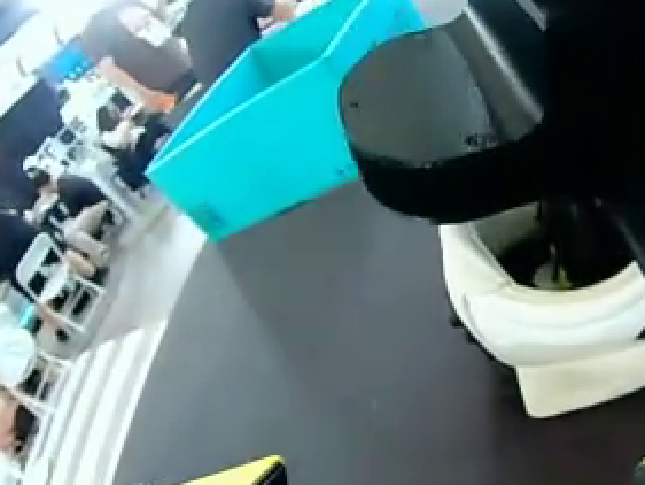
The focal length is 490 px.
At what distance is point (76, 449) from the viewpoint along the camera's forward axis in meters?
2.477

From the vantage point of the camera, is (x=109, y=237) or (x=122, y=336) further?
(x=109, y=237)

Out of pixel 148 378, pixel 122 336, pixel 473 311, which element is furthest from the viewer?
pixel 122 336

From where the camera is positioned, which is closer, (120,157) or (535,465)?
(535,465)

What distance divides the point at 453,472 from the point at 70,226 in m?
4.981

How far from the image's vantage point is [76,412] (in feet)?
9.189

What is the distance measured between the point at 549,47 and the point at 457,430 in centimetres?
22.7

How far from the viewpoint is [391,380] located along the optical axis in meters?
0.314

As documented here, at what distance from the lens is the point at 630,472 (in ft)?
0.579

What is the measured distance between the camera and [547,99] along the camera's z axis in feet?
0.342

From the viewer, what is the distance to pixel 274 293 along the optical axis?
1.578 ft

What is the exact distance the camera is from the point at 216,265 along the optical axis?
2.020ft

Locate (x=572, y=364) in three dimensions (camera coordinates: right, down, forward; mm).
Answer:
(115, 57, 199)

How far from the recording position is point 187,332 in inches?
21.84

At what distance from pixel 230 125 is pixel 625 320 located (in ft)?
1.438

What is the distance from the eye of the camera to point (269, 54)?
2.734ft

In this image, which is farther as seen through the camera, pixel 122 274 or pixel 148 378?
pixel 122 274

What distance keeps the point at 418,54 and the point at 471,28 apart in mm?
19

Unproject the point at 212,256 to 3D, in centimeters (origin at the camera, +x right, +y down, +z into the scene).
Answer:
(-15.0, 1.6, 64.4)

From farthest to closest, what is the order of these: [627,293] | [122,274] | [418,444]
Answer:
[122,274]
[418,444]
[627,293]

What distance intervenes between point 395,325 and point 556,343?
0.545 feet

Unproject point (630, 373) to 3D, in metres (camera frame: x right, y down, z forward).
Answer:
(0.144, 0.063, 0.191)

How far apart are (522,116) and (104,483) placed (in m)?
2.544
